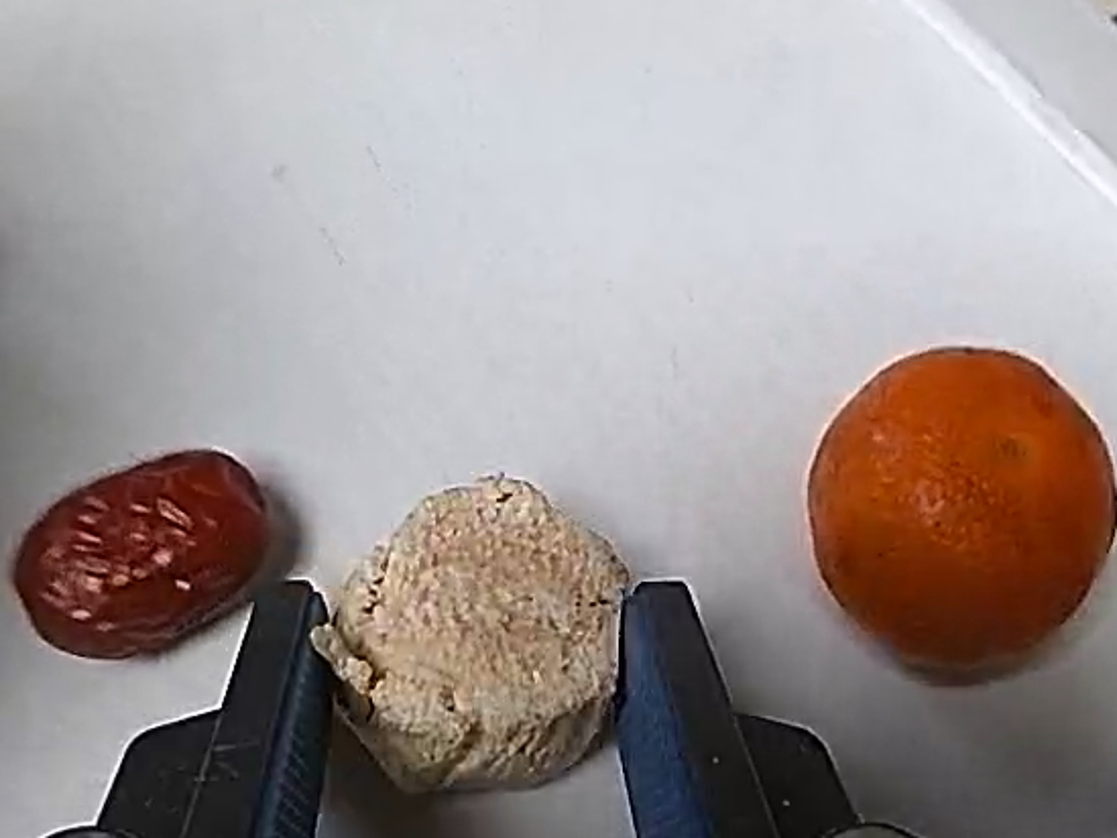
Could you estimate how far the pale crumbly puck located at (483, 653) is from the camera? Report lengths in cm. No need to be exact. around 11 centimeters
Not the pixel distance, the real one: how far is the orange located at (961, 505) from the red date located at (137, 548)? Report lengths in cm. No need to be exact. around 8 centimeters
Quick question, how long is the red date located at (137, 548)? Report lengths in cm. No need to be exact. around 3 centimeters
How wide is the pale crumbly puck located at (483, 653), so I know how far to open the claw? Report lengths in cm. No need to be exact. around 3 centimeters
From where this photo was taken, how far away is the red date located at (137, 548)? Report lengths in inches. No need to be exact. around 5 inches
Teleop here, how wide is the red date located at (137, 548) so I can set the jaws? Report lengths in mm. around 20 millimeters
